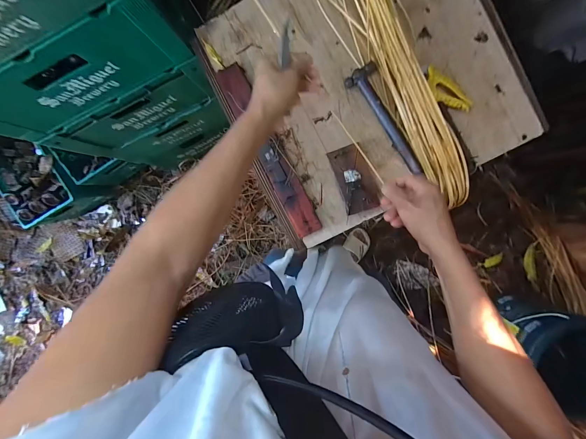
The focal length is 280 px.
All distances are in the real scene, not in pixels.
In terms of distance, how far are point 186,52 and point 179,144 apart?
475 millimetres

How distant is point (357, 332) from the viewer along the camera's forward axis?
28.6cm

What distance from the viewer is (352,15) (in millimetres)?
486

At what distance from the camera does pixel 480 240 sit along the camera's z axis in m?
1.200

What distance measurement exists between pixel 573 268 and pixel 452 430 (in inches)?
54.35

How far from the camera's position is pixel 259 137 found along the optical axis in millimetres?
357

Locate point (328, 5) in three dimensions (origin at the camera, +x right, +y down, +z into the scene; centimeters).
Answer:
(6.4, -38.6, 49.9)

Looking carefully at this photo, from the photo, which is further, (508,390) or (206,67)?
(206,67)

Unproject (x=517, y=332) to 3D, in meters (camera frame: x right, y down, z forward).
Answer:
(0.728, 0.367, 0.897)

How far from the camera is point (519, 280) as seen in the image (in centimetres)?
119.0

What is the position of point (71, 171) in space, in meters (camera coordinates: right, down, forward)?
(-0.925, -0.203, 1.159)

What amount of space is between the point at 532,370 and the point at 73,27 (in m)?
0.801

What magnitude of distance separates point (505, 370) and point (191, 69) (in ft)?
2.681

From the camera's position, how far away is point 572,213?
3.726 ft

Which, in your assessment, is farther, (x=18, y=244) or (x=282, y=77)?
(x=18, y=244)

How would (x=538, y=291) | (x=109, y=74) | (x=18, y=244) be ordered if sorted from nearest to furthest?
(x=109, y=74) → (x=538, y=291) → (x=18, y=244)

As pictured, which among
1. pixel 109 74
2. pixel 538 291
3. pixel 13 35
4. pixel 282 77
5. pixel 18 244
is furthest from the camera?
pixel 18 244

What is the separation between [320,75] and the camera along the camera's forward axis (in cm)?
52.0

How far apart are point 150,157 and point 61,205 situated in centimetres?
44.7

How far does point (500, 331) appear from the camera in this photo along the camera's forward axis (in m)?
0.315

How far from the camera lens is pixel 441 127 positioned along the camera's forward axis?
440 mm

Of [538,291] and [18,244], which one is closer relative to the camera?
[538,291]

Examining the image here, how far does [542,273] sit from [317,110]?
4.140ft
